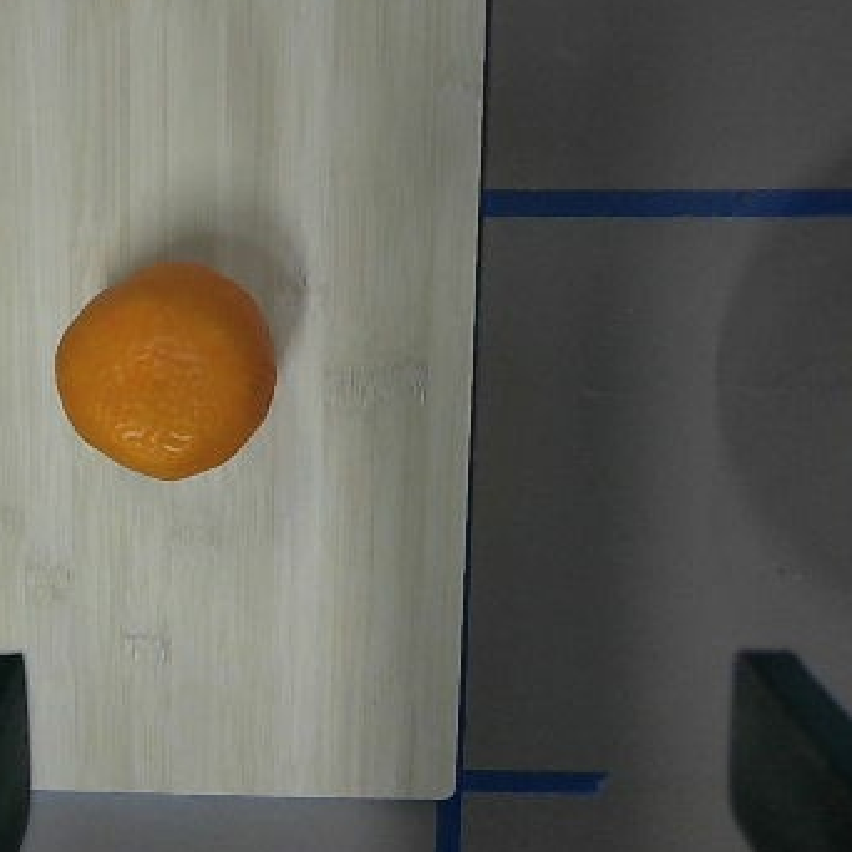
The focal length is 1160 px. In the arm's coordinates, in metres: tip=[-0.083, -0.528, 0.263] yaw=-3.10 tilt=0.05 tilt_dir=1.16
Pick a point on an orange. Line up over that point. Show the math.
Orange: pixel (165, 359)
Where the gripper would land: (335, 310)
Gap right in the picture ≈ -0.054 m
Gap up in the picture ≈ -0.002 m
Picture right, in the arm's axes = (cos(yaw), sin(yaw)) = (cos(-3.10), sin(-3.10)) = (-0.999, -0.042)
Picture up, in the arm's axes = (-sin(yaw), cos(yaw)) = (0.042, -0.999)
Move = gap right * picture right + gap up * picture up = -0.054 * (-0.999, -0.042) + (-0.002) * (0.042, -0.999) = (0.054, 0.004) m
Goal = tip + move = (-0.083, -0.528) + (0.054, 0.004) = (-0.029, -0.524) m
Distance to move = sqrt(0.054^2 + 0.004^2) = 0.054 m
Lined up before the move (within 0.02 m)? 0.054 >= 0.02, so no
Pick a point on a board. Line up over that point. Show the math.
Board: pixel (51, 118)
Where the gripper would land: (335, 310)
Gap right in the picture ≈ -0.102 m
Gap up in the picture ≈ 0.073 m
Picture right, in the arm's axes = (cos(yaw), sin(yaw)) = (cos(-3.10), sin(-3.10)) = (-0.999, -0.042)
Picture up, in the arm's axes = (-sin(yaw), cos(yaw)) = (0.042, -0.999)
Move = gap right * picture right + gap up * picture up = -0.102 * (-0.999, -0.042) + 0.073 * (0.042, -0.999) = (0.105, -0.069) m
Goal = tip + move = (-0.083, -0.528) + (0.105, -0.069) = (0.022, -0.597) m
Distance to move = sqrt(0.105^2 + (-0.069)^2) = 0.126 m
Lined up before the move (within 0.02 m)? 0.126 >= 0.02, so no
